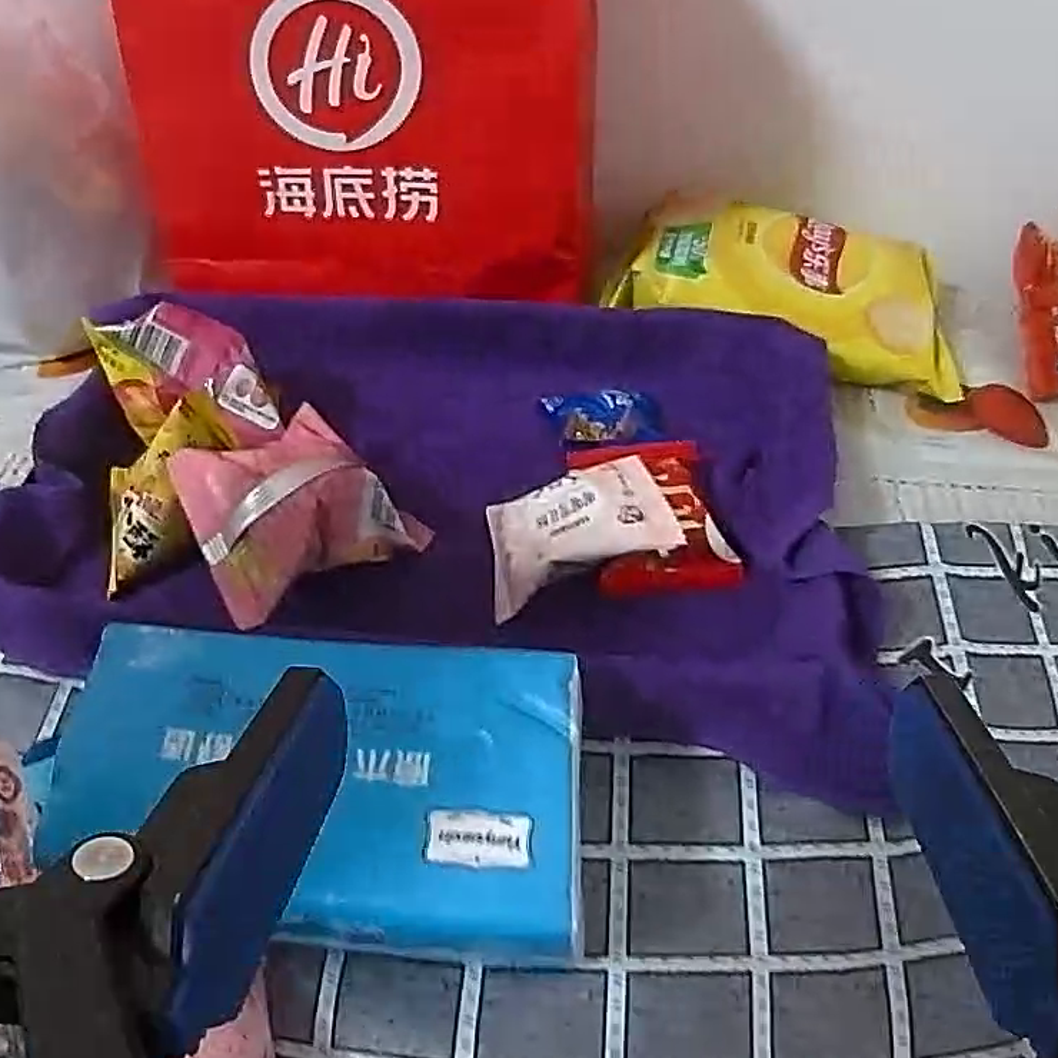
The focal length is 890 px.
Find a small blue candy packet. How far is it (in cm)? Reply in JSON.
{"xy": [595, 418], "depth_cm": 38.5}
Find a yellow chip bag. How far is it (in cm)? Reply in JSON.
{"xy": [849, 289], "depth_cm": 44.8}
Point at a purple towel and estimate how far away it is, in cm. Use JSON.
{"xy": [761, 669], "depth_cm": 27.0}
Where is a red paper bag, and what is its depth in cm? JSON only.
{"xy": [349, 5], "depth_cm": 33.5}
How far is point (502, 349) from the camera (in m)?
0.424
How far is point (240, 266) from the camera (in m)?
0.429
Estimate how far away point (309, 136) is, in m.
0.379
